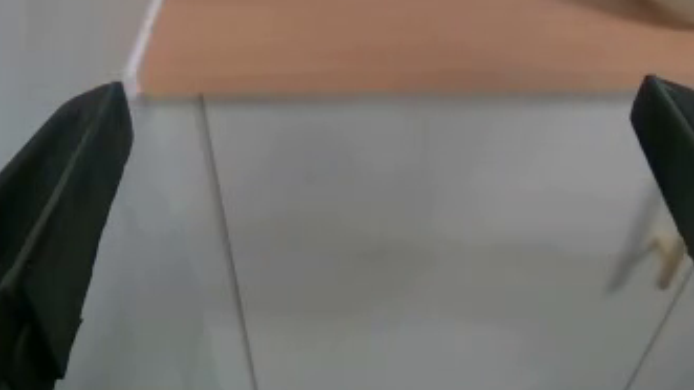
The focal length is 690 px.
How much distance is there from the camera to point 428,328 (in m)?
0.550

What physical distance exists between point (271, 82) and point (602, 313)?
0.332 metres

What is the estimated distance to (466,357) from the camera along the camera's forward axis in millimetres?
587

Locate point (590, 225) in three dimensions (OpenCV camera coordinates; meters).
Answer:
(0.160, 0.020, 0.459)

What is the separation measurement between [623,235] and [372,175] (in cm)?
18.3

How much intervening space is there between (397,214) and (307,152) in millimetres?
80

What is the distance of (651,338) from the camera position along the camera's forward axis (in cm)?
57.1

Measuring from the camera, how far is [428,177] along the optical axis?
42.2cm

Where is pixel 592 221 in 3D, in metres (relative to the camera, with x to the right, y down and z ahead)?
(0.160, 0.017, 0.456)

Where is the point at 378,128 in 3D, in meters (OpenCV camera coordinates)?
(0.016, -0.038, 0.392)

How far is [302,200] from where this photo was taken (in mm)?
435

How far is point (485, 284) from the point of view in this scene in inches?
19.90

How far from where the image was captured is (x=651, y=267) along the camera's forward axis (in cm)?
49.7

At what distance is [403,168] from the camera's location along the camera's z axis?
1.363 ft

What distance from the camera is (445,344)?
1.873ft

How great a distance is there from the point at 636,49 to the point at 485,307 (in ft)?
0.752

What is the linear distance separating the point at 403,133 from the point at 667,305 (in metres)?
0.281
